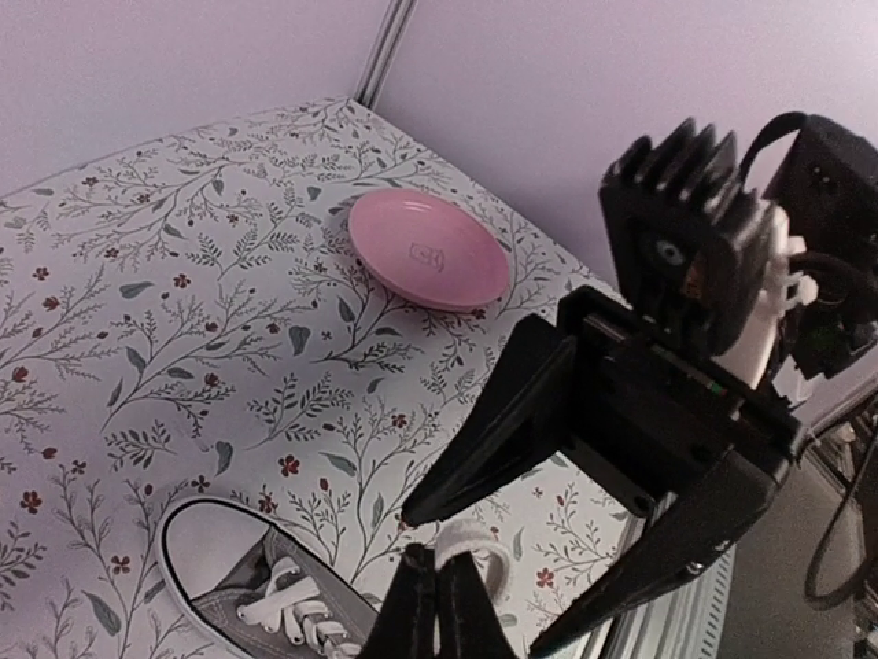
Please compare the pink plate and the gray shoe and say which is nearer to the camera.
the gray shoe

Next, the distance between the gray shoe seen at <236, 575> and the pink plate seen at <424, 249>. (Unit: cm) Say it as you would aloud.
forty-one centimetres

